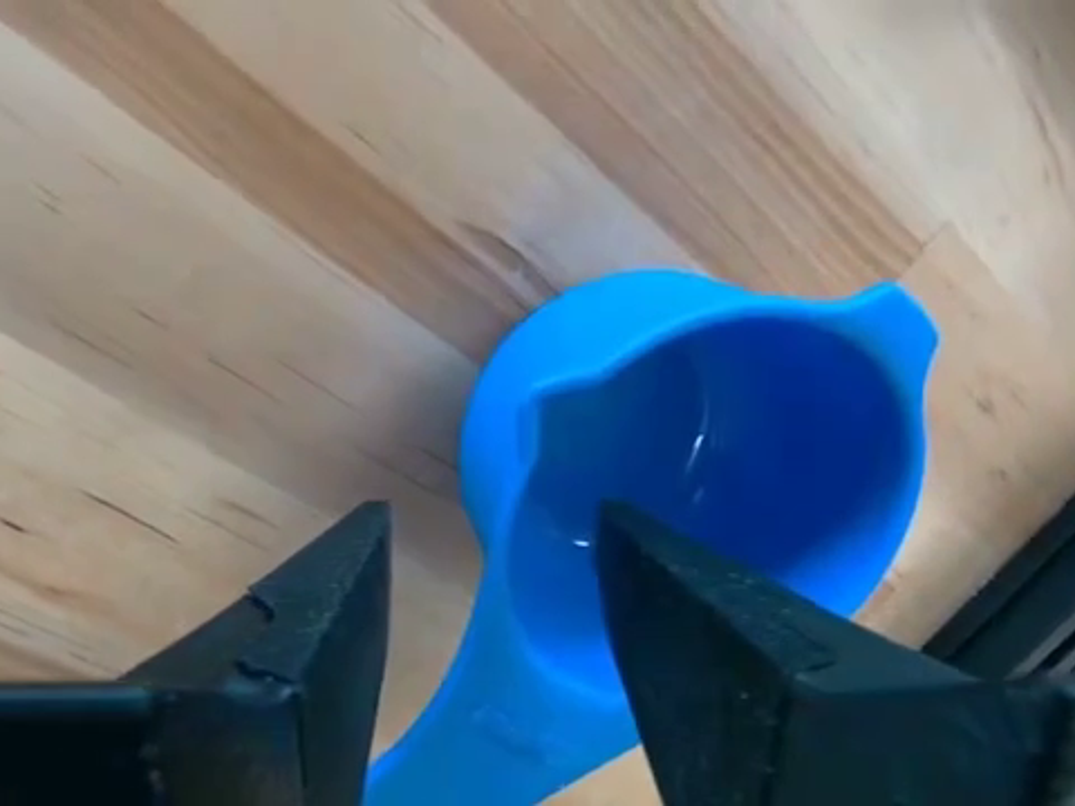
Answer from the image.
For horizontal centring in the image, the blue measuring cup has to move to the left.
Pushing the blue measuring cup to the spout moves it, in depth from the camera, closer
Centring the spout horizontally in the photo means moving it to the left.
